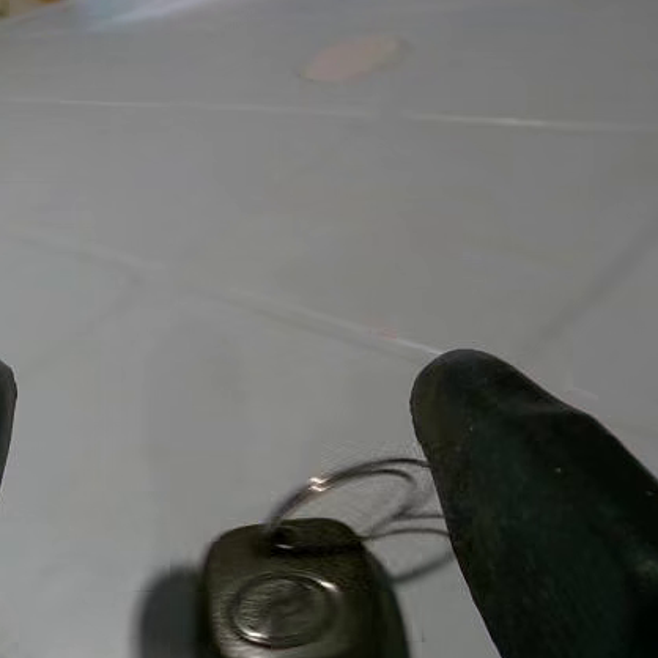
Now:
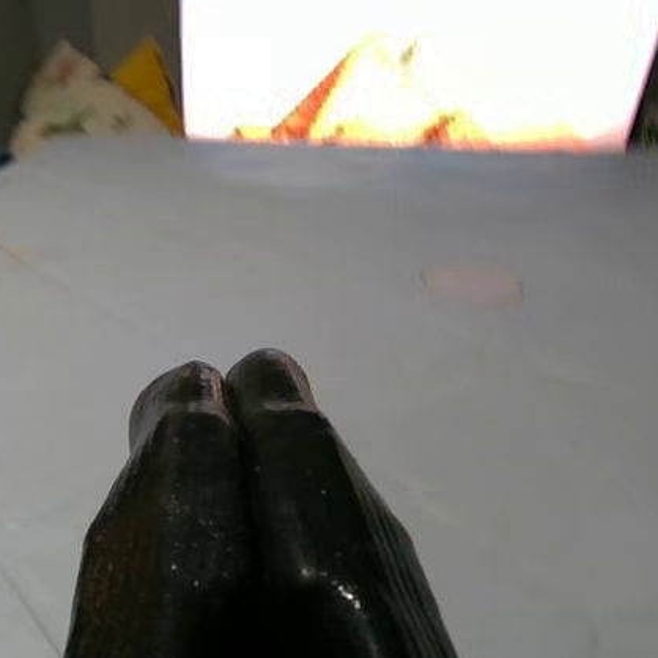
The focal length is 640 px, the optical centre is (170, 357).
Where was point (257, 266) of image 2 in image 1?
[123, 118]
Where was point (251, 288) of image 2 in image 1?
[116, 144]
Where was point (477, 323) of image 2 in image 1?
[356, 99]
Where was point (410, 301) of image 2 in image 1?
[283, 100]
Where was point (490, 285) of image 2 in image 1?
[370, 53]
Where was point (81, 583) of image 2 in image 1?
on the gripper
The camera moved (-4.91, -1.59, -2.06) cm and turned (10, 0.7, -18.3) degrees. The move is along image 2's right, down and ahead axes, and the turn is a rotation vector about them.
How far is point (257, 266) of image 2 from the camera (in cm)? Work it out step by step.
Same point in image 1: (123, 118)
Lens distortion: small
Without the rotation = (123, 118) rotated by (-10, -0.7, 18.3) degrees = (174, 233)
Shift in x = 174 - 257 = -83 px
Pixels from centre = 174 - 170 = 4 px
Depth = (focal length · move right - pixels from centre · move ahead) / shift = (640 · (-4.91) - 4 · (-2.06)) / (-83) = (-3142.4 - (-8.24)) / (-83) = -3134.16 / (-83) = 37.8 cm
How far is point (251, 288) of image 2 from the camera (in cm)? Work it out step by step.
Same point in image 1: (116, 144)
Lens distortion: small
Without the rotation = (116, 144) rotated by (-10, -0.7, 18.3) degrees = (160, 254)
Shift in x = 160 - 251 = -91 px
Pixels from centre = 160 - 170 = -10 px
Depth = (focal length · move right - pixels from centre · move ahead) / shift = (640 · (-4.91) - (-10) · (-2.06)) / (-91) = (-3142.4 - 20.6) / (-91) = -3163 / (-91) = 34.8 cm
